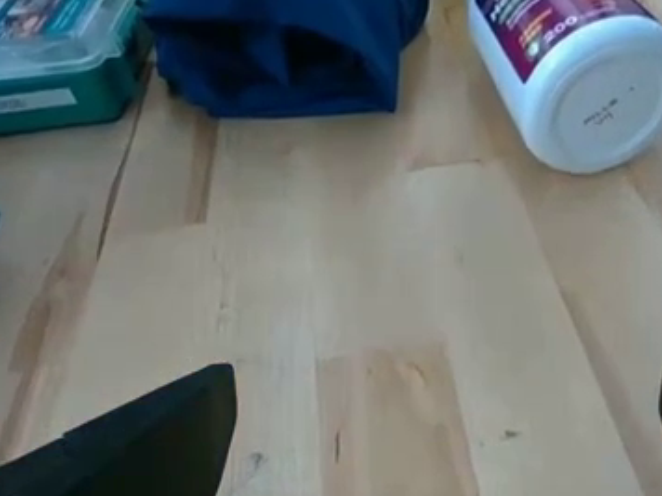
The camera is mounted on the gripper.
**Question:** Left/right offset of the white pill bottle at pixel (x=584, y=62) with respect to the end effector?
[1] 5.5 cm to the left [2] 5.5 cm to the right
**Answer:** 2

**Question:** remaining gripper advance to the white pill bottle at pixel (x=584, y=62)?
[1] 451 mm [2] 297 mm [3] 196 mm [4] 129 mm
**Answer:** 4

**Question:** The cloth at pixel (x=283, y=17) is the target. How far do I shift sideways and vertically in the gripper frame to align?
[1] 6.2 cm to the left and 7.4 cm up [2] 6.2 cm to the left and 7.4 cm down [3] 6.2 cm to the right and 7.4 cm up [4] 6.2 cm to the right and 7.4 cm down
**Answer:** 1

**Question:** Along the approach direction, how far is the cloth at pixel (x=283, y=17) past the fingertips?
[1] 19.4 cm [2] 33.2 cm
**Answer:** 1

